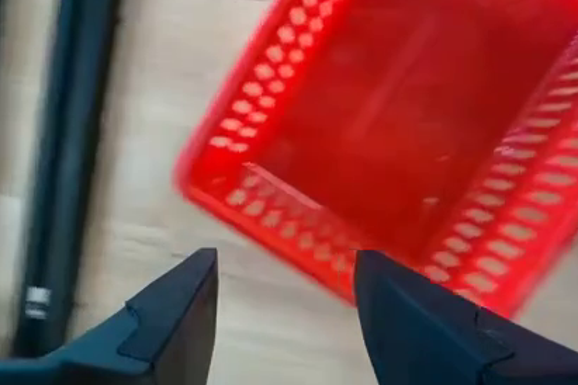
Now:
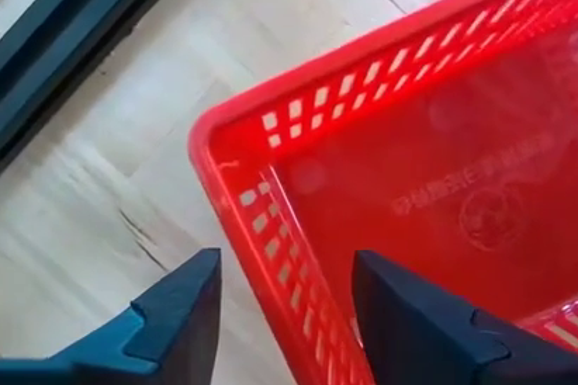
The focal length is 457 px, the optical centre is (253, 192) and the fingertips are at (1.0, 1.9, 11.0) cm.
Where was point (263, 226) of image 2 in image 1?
[261, 208]
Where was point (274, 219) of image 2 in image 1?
[269, 198]
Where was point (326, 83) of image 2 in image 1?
[246, 80]
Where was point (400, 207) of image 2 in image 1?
[353, 133]
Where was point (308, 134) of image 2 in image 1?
[265, 117]
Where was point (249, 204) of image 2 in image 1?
[241, 200]
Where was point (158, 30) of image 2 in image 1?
[121, 120]
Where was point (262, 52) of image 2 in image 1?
[196, 89]
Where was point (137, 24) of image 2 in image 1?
[105, 123]
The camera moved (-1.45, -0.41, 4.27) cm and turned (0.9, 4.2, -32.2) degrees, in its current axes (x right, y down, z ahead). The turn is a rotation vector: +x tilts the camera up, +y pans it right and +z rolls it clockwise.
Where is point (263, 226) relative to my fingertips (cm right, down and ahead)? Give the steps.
Same point in image 1: (261, 208)
Lens distortion: small
Without the rotation = (261, 208) rotated by (-0.9, -4.2, 32.2) degrees = (217, 207)
Disparity in x = 217 - 263 = -46 px
Pixels from centre = 217 - 253 = -36 px
Depth = (focal length * move right - pixels from centre * move ahead) / disparity = (457 * (-1.45) - (-36) * 4.27) / (-46) = (-662.65 - (-153.72)) / (-46) = -508.93 / (-46) = 11.1 cm
Right of the camera = (x - centre x) * depth / focal length = (263 - 253) * 11.1 / 457 = 0.2 cm
Down from the camera = (y - centre y) * depth / focal length = (226 - 192) * 11.1 / 457 = 0.8 cm
From the fingertips = (right, down, depth) - fingertips = (0.2, 0.8, 11.1) - (1.0, 1.9, 11.0) = (-0.8, -1.1, 0.1) cm
Would the fingertips close on that exact spot? yes
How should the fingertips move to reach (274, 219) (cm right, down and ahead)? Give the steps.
Same point in image 1: (269, 198)
Lens distortion: small
Without the rotation = (269, 198) rotated by (-0.9, -4.2, 32.2) degrees = (230, 203)
Disparity in x = 230 - 274 = -44 px
Pixels from centre = 230 - 253 = -23 px
Depth = (focal length * move right - pixels from centre * move ahead) / disparity = (457 * (-1.45) - (-23) * 4.27) / (-44) = (-662.65 - (-98.21)) / (-44) = -564.44 / (-44) = 12.8 cm
Right of the camera = (x - centre x) * depth / focal length = (274 - 253) * 12.8 / 457 = 0.6 cm
Down from the camera = (y - centre y) * depth / focal length = (219 - 192) * 12.8 / 457 = 0.8 cm
From the fingertips = (right, down, depth) - fingertips = (0.6, 0.8, 12.8) - (1.0, 1.9, 11.0) = (-0.4, -1.1, 1.8) cm
Would the fingertips close on that exact spot? no
